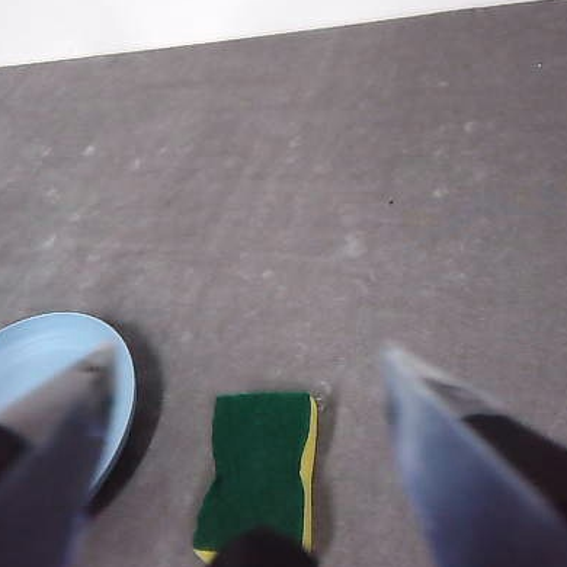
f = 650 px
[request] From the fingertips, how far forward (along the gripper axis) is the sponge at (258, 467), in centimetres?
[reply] Around 21.2 cm to go.
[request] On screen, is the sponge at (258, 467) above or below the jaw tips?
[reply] In the shot, the sponge at (258, 467) is below the jaw tips.
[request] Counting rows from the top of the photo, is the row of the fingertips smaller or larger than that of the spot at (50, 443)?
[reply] The row number is smaller for the fingertips.
